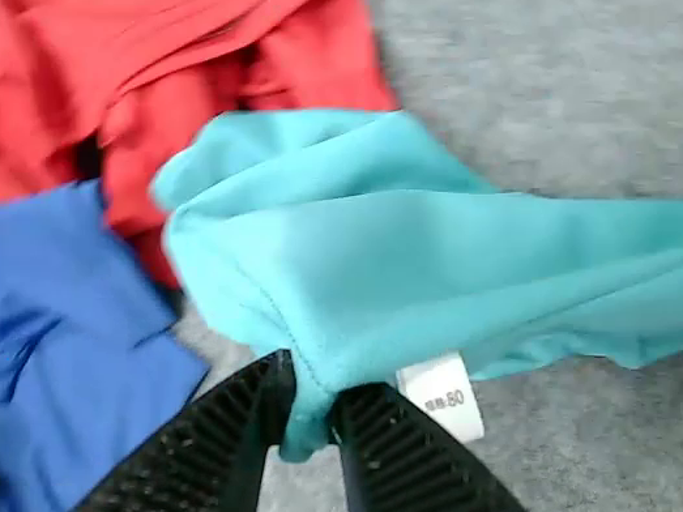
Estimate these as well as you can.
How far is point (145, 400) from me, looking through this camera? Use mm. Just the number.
280
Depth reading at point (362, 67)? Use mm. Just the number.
285
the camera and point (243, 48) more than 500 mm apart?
No
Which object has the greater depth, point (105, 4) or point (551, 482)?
point (105, 4)
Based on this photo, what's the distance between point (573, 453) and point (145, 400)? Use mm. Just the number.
193
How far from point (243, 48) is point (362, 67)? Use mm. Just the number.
62
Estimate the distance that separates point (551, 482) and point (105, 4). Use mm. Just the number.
309
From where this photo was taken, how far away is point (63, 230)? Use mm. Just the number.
284
